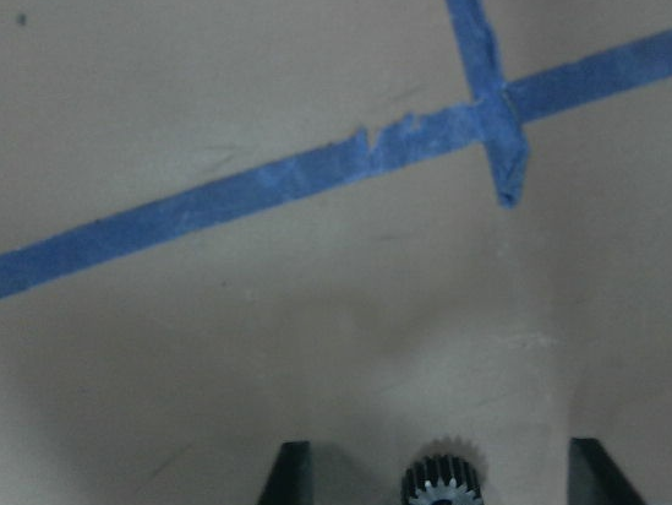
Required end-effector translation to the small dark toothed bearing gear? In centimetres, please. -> 0.0 centimeters to the right / 0.1 centimeters down / 1.1 centimeters back
